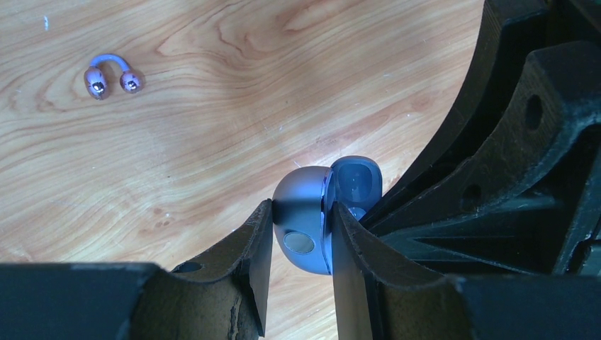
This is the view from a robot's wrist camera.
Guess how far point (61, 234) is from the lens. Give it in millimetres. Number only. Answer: 206
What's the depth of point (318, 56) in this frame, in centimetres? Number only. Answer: 22.3
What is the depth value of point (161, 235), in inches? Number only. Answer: 9.0
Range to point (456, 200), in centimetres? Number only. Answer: 9.7
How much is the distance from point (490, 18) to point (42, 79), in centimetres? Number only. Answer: 22.7
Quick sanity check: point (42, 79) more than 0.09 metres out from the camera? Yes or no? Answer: Yes
